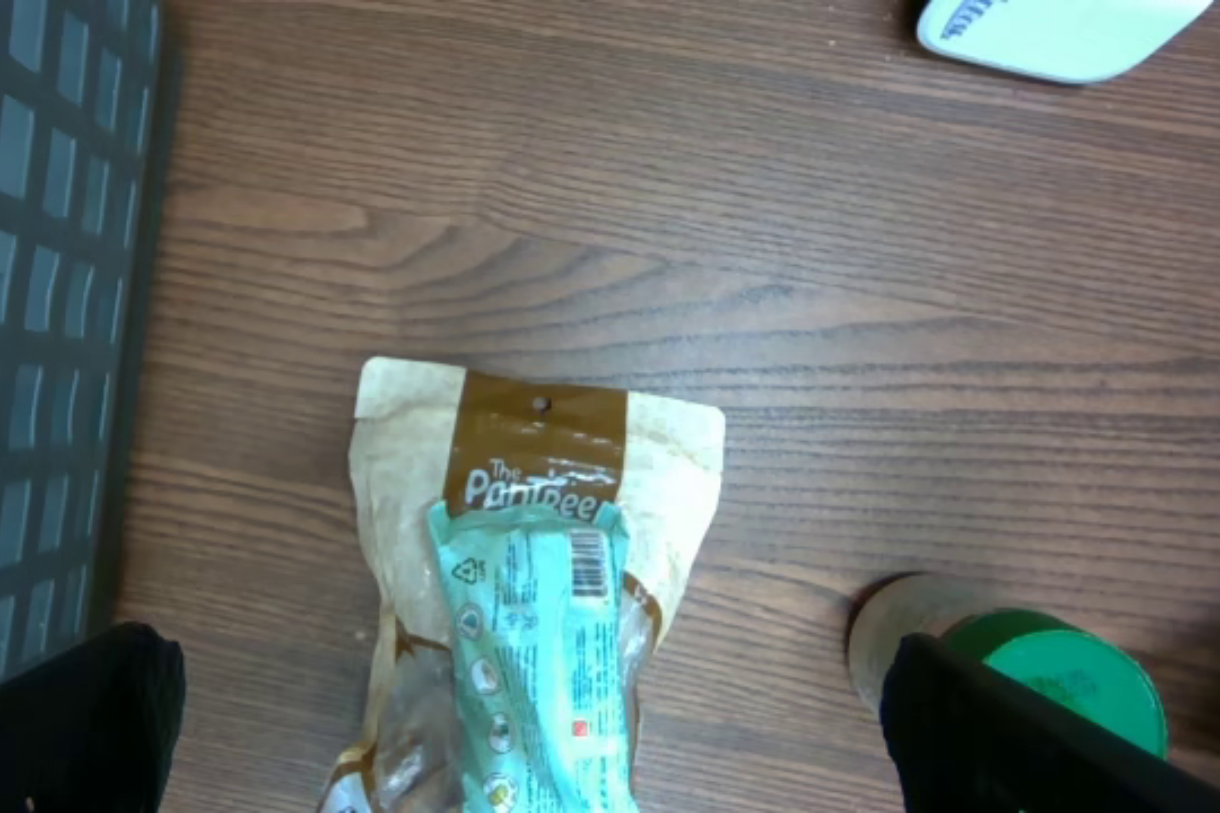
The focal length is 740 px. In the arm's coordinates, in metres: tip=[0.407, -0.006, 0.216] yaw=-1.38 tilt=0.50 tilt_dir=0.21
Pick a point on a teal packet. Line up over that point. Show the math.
Teal packet: pixel (529, 561)
Where the gripper would land: (525, 517)
Offset right in the image: about 0.001 m
Offset up in the image: about -0.015 m
Image right, in the arm's axes = (cos(yaw), sin(yaw)) = (cos(-1.38), sin(-1.38)) = (0.190, -0.982)
Image up, in the arm's axes = (-sin(yaw), cos(yaw)) = (0.982, 0.190)
Move = offset right * image right + offset up * image up = 0.001 * (0.190, -0.982) + (-0.015) * (0.982, 0.190) = (-0.015, -0.004) m
Goal = tip + move = (0.407, -0.006) + (-0.015, -0.004) = (0.392, -0.010) m
Distance to move = sqrt((-0.015)^2 + (-0.004)^2) = 0.016 m
Lined up before moving (within 0.02 m)? 0.016 < 0.02, so yes
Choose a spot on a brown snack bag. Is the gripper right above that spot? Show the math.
Brown snack bag: pixel (480, 441)
Where the gripper would land: (525, 517)
Offset right in the image: about -0.019 m
Offset up in the image: about 0.028 m
Image right, in the arm's axes = (cos(yaw), sin(yaw)) = (cos(-1.38), sin(-1.38)) = (0.190, -0.982)
Image up, in the arm's axes = (-sin(yaw), cos(yaw)) = (0.982, 0.190)
Move = offset right * image right + offset up * image up = -0.019 * (0.190, -0.982) + 0.028 * (0.982, 0.190) = (0.024, 0.024) m
Goal = tip + move = (0.407, -0.006) + (0.024, 0.024) = (0.431, 0.018) m
Distance to move = sqrt(0.024^2 + 0.024^2) = 0.034 m
Lined up (within 0.02 m)? 0.034 >= 0.02, so no
